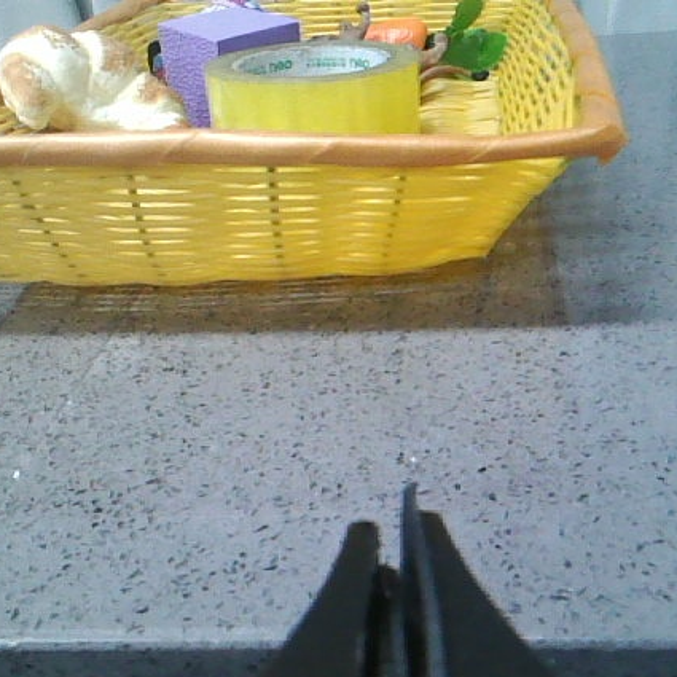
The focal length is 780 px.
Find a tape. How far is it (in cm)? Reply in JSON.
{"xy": [324, 88], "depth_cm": 36.1}
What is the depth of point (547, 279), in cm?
31.2
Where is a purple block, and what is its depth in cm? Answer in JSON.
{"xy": [222, 46], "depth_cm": 42.8}
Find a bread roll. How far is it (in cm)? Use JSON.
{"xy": [77, 82], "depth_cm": 39.3}
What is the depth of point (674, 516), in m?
0.200
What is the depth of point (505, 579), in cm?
18.7
